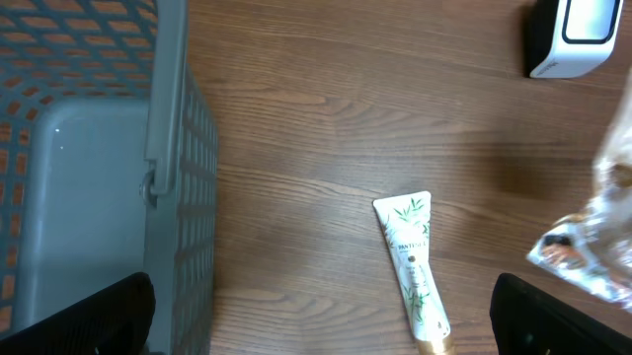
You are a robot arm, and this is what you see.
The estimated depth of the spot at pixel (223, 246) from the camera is 44.3 centimeters.
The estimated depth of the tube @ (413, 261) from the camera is 41.8 centimeters.
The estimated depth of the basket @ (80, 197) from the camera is 43.0 centimeters.
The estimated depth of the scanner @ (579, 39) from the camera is 43.1 centimeters.
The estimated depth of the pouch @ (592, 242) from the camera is 30.6 centimeters.
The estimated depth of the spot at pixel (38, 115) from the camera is 41.9 centimeters.
